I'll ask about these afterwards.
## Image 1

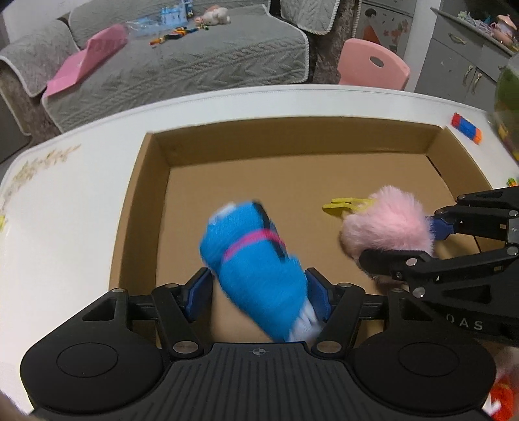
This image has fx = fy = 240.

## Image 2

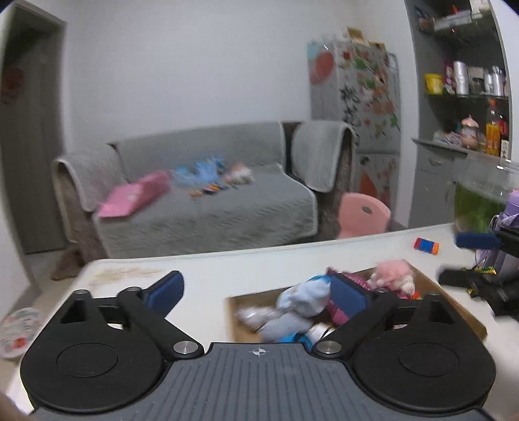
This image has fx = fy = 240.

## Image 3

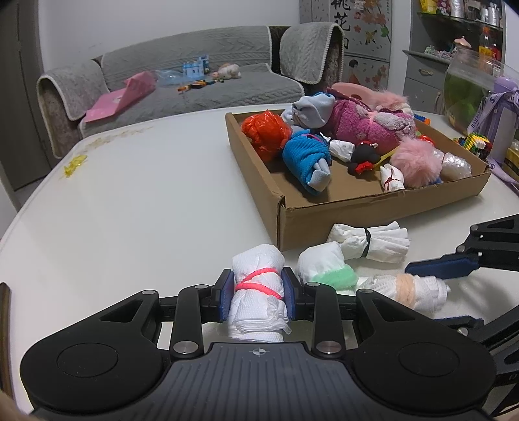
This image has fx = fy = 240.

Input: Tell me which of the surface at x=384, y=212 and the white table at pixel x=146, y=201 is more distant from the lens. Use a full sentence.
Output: Comparing the white table at pixel x=146, y=201 and the surface at x=384, y=212, the more distant object is the white table at pixel x=146, y=201.
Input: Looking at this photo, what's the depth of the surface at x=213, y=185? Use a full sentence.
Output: The surface at x=213, y=185 sits 10.7in from the camera.
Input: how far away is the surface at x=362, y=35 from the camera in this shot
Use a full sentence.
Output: The estimated depth of the surface at x=362, y=35 from the camera is 42.0in.
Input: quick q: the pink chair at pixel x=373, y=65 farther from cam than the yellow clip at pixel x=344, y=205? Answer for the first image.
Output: Yes
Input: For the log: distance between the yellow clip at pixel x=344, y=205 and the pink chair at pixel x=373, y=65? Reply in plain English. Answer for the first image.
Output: Straight-line distance, the yellow clip at pixel x=344, y=205 to the pink chair at pixel x=373, y=65: 25.9in.
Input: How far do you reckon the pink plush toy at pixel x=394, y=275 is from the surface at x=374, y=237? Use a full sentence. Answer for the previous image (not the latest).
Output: A string stretched from the pink plush toy at pixel x=394, y=275 to the surface at x=374, y=237 would measure 12.2in.
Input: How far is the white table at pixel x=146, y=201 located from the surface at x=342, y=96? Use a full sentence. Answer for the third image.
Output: Measured point to point, the white table at pixel x=146, y=201 and the surface at x=342, y=96 are 11.7in apart.
